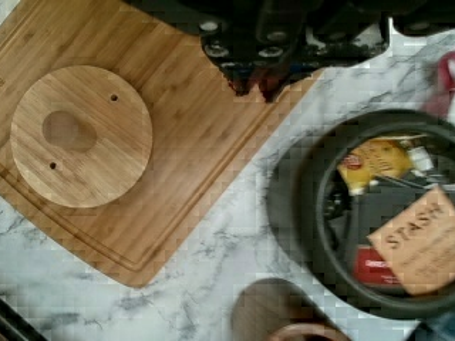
Side to side, the width of the wooden knob at (81, 124) is about 140 mm.
From the viewpoint of this photo, the wooden knob at (81, 124) is 389 mm away.
